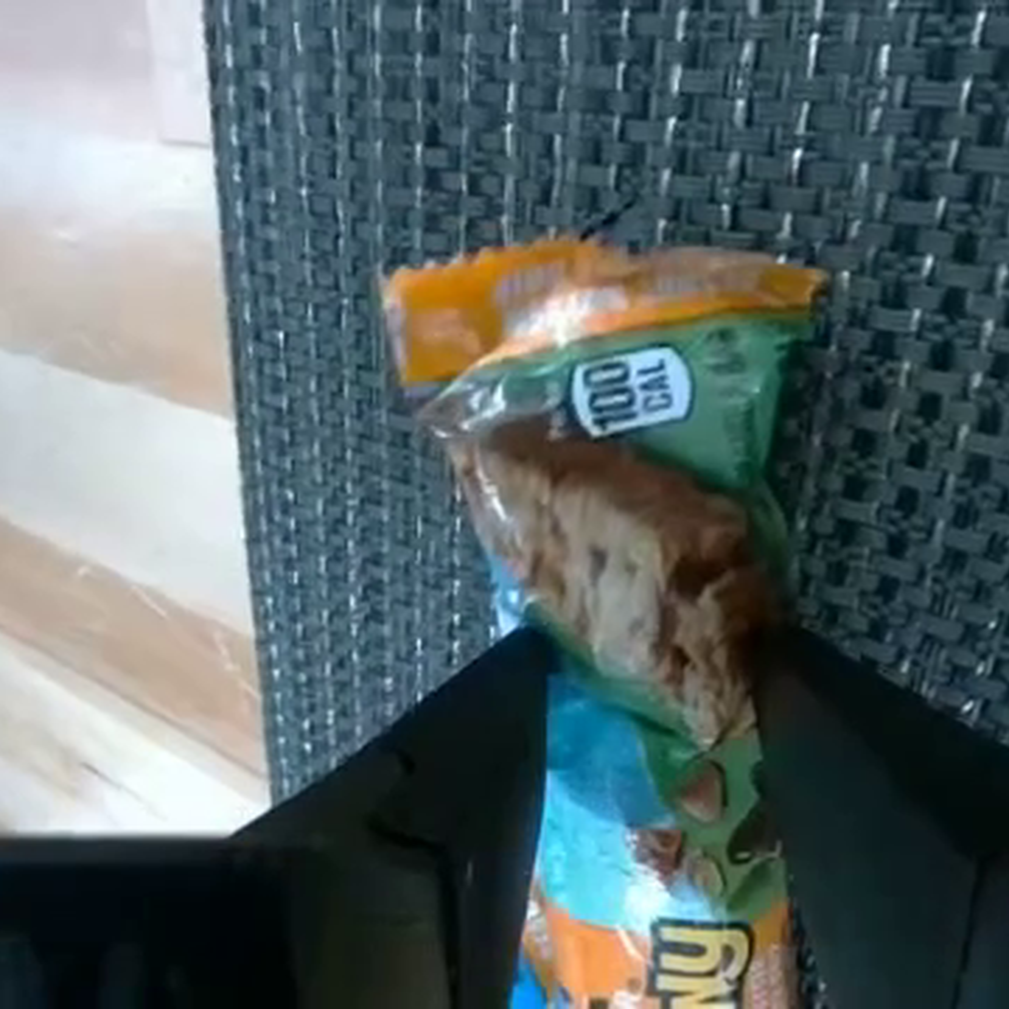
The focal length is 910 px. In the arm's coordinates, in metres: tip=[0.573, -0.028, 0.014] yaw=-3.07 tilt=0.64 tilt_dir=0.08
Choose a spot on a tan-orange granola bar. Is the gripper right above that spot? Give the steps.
Tan-orange granola bar: pixel (626, 505)
Where the gripper would land: (658, 670)
Gap right in the image ≈ 0.003 m
Gap up in the image ≈ 0.026 m
Image right, in the arm's axes = (cos(yaw), sin(yaw)) = (cos(-3.07), sin(-3.07)) = (-0.997, -0.072)
Image up, in the arm's axes = (-sin(yaw), cos(yaw)) = (0.072, -0.997)
Move = gap right × image right + gap up × image up = 0.003 × (-0.997, -0.072) + 0.026 × (0.072, -0.997) = (-0.001, -0.026) m
Target = tip + move = (0.573, -0.028) + (-0.001, -0.026) = (0.572, -0.054) m
Length of the move = √((-0.001)² + (-0.026)²) = 0.026 m
Lined up (within 0.02 m)? 0.026 ≥ 0.02, so no
